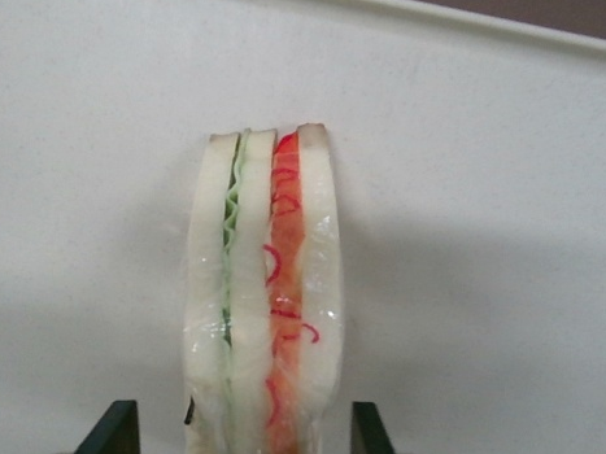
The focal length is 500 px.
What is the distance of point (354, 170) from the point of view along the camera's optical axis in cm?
20.7

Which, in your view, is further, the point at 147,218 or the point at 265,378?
the point at 147,218

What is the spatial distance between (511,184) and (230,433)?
148mm

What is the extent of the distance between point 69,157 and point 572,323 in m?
0.226

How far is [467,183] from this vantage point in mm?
209

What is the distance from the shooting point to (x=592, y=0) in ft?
0.648

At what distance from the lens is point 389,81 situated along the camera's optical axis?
0.660 feet

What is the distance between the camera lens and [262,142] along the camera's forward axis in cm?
19.6

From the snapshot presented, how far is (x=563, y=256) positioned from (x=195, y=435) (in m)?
0.166

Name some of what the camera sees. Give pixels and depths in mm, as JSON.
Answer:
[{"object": "sandwich", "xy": [264, 330], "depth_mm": 149}, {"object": "tray", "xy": [24, 201], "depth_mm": 208}]

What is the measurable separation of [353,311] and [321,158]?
0.072 m

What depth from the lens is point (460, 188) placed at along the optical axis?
0.686 ft

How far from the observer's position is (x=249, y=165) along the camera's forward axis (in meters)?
0.183

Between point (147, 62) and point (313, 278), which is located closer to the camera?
point (313, 278)

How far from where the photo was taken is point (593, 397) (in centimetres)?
22.7

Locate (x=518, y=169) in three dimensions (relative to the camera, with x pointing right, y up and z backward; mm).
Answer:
(87, 23, -208)

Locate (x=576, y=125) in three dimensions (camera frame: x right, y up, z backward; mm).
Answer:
(108, 40, -205)

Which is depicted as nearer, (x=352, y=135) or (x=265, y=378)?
(x=265, y=378)
